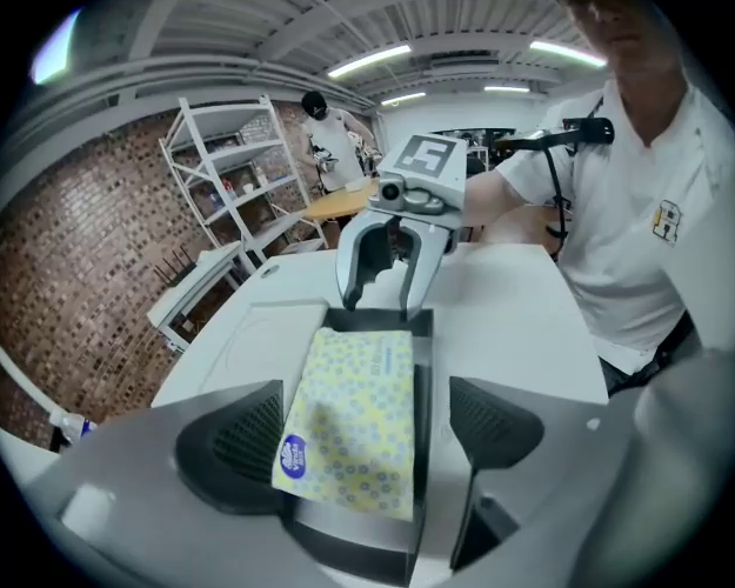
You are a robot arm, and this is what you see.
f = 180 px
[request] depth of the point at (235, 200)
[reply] about 110.4 centimeters
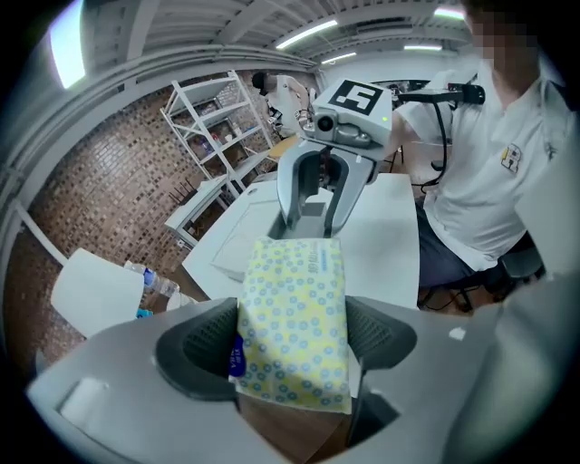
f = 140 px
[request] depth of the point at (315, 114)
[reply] about 12.1 centimeters
